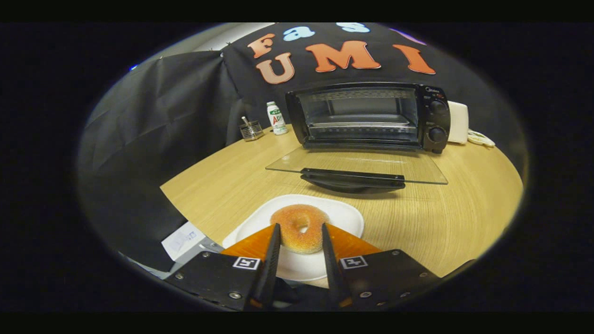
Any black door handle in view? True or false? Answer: True
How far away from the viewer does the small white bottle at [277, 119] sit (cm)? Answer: Approx. 71.3 cm
